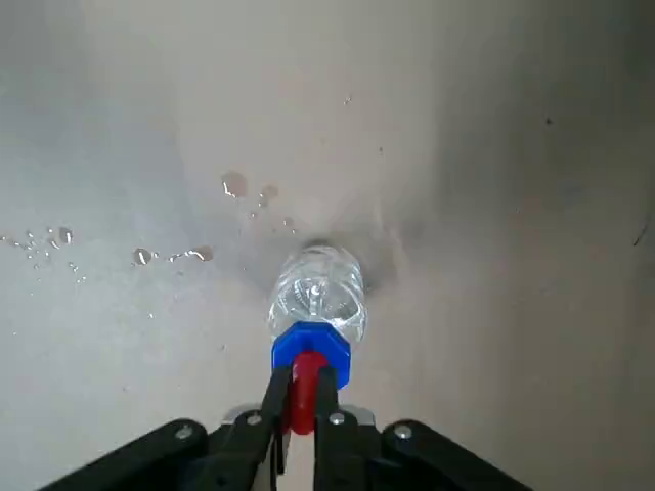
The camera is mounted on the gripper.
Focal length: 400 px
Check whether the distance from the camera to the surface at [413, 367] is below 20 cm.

no

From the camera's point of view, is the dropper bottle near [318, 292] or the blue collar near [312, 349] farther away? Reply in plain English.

The dropper bottle is the farther one.

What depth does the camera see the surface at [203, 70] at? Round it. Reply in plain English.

24 cm, roughly.

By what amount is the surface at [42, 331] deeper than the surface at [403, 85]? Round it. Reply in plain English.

My estimate is 6 cm.

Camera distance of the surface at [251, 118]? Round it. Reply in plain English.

It's 25 cm away.

